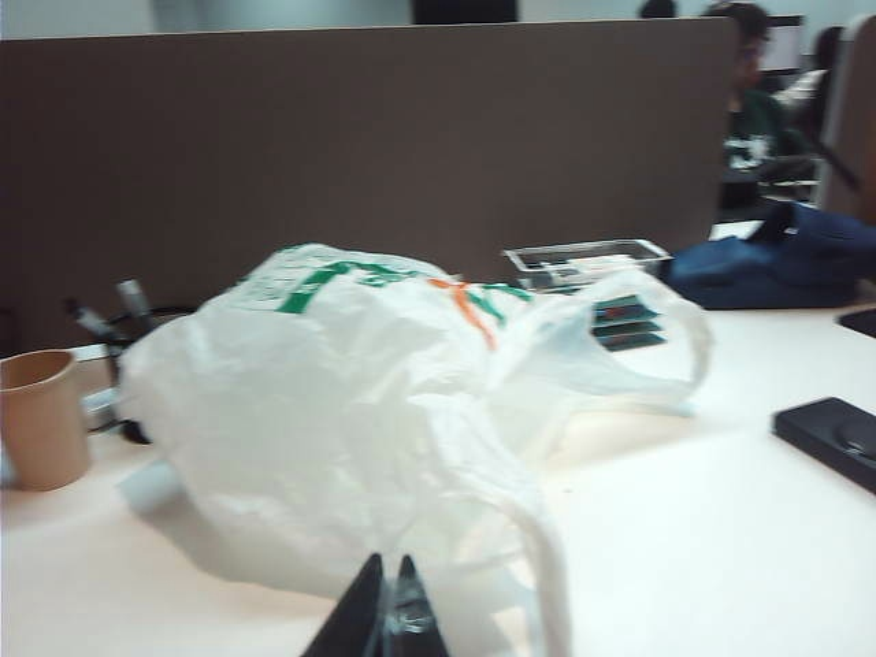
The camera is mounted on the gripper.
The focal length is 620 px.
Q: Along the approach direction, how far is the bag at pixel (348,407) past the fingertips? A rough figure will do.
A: 0.23 metres
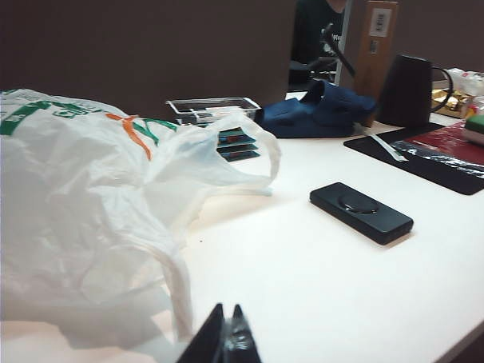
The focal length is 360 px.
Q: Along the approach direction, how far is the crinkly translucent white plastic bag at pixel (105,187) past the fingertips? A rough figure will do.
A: 0.19 metres
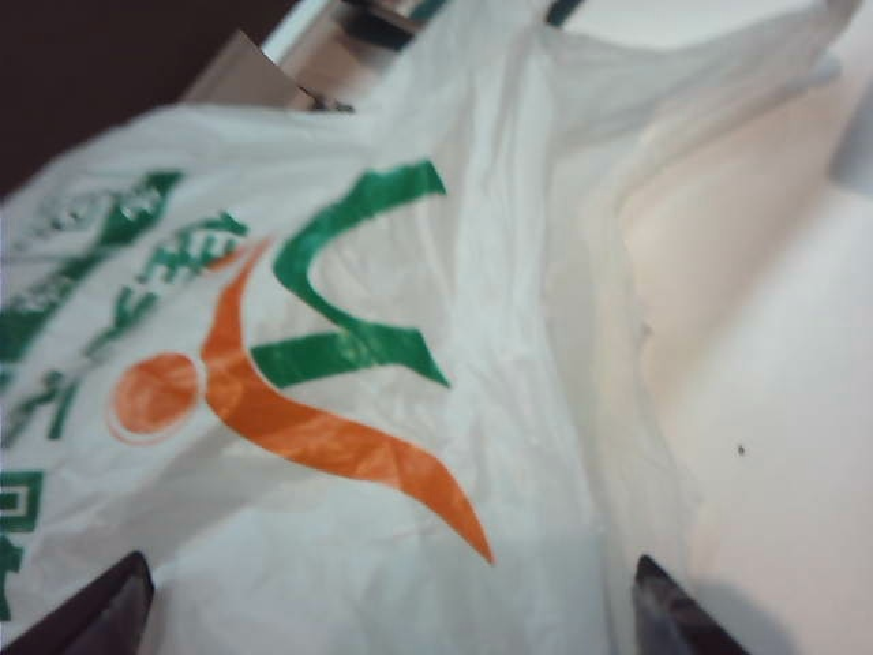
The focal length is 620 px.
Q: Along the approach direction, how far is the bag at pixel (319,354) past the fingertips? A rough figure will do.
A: 0.04 metres
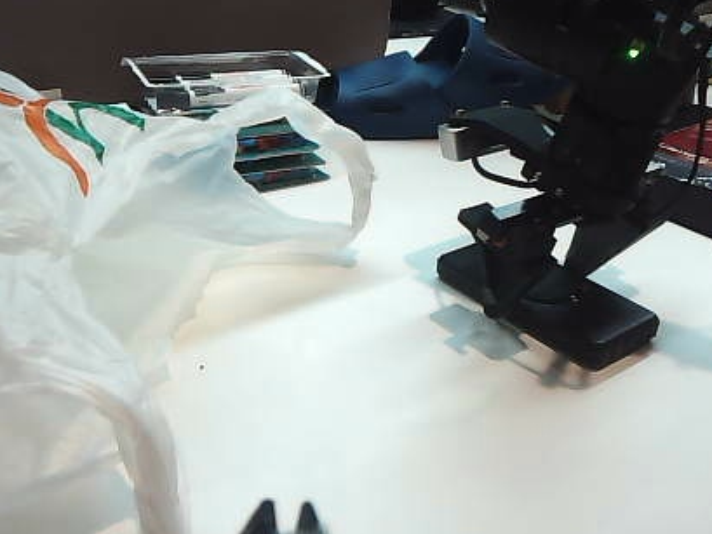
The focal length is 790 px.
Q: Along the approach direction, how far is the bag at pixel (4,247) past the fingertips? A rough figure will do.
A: 0.20 metres
